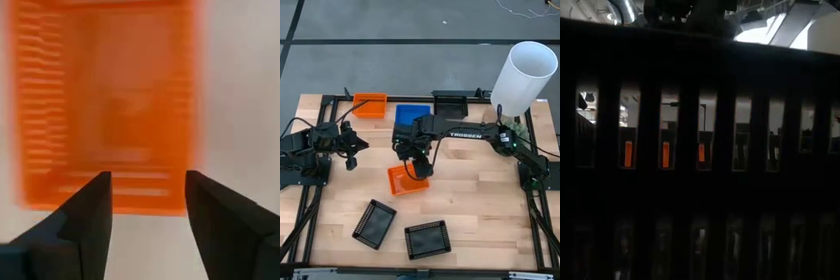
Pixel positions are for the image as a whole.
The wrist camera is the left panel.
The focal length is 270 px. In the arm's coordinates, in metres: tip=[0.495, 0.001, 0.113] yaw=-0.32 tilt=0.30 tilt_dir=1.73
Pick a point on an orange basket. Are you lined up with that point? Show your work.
Orange basket: at (105, 108)
Where the gripper would land: (158, 152)
Error right in the picture ≈ -0.041 m
Error up in the picture ≈ 0.035 m
Picture right, in the arm's axes = (cos(yaw), sin(yaw)) = (cos(-0.32), sin(-0.32)) = (0.949, -0.315)
Picture up, in the arm's axes = (-sin(yaw), cos(yaw)) = (0.315, 0.949)
Move = error right * picture right + error up * picture up = -0.041 * (0.949, -0.315) + 0.035 * (0.315, 0.949) = (-0.028, 0.046) m
Goal = tip + move = (0.495, 0.001) + (-0.028, 0.046) = (0.467, 0.047) m
Length of the move = sqrt((-0.028)^2 + 0.046^2) = 0.054 m
Lined up (within 0.02 m)? 0.054 >= 0.02, so no
